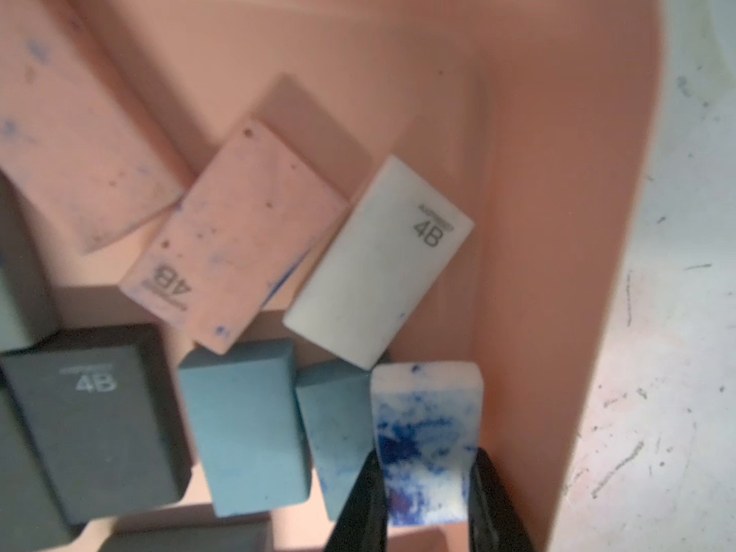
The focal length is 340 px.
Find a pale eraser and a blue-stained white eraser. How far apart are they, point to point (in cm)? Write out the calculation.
Pale eraser: pixel (22, 75), depth: about 6.2 cm
Blue-stained white eraser: pixel (426, 397), depth: about 7.4 cm
Gap in the image plane: about 9.3 cm
Depth gap = 7.4 - 6.2 = 1.2 cm
Straight-line distance = sqrt(gap in the image plane^2 + depth gap^2) = sqrt(9.3^2 + 1.2^2) = 9.4 cm
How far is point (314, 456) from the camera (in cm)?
9.4
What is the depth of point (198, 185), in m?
0.071
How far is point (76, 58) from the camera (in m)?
0.062
